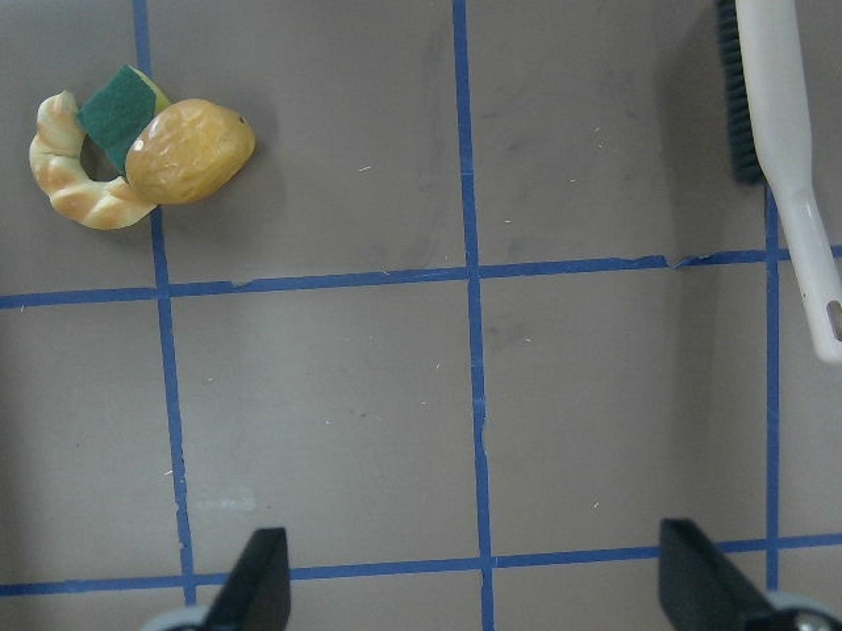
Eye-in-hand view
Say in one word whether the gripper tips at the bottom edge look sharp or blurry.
Blurry
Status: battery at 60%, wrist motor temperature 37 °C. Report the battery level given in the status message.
60%
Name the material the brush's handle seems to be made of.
White plastic
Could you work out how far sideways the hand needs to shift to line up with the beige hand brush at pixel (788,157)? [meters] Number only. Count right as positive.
+0.239
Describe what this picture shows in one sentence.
A gripper's dark fingertips hover over a grey surface marked with a grid of blue lines, with a white-handled brush at the upper right and a small cluster of objects, including a yellow potato-like one, at the upper left.
